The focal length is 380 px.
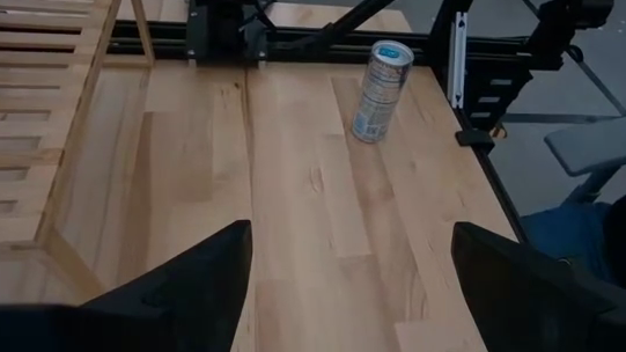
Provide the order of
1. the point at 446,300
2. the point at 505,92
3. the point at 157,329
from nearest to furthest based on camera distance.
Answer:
the point at 157,329, the point at 446,300, the point at 505,92

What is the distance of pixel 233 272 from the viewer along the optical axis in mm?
87

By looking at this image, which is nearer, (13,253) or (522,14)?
(13,253)

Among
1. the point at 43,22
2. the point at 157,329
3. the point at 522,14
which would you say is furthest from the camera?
the point at 522,14

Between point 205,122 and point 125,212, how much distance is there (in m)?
0.164

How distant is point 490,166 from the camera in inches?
21.52

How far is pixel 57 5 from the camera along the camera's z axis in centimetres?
36.3

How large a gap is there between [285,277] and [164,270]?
34.3 centimetres

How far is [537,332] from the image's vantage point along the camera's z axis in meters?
0.071

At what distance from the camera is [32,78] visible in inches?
11.87

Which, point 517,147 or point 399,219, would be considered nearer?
point 399,219

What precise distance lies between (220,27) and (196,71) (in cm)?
7.7

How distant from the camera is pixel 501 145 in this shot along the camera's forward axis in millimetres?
1854

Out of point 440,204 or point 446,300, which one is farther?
point 440,204

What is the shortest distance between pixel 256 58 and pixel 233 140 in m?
0.158

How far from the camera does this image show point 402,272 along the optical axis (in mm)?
426

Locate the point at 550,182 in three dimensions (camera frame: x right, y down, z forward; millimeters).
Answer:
(1138, 30, 1742)

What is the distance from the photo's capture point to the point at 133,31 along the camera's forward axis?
0.600 metres

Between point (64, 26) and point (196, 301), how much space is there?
379 millimetres

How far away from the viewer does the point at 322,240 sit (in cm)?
43.8

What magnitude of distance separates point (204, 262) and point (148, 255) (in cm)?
36.4

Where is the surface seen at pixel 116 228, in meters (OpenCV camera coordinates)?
(-0.214, 0.057, 0.414)

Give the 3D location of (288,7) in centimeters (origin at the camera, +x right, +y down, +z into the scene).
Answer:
(-4.7, -32.9, 73.4)
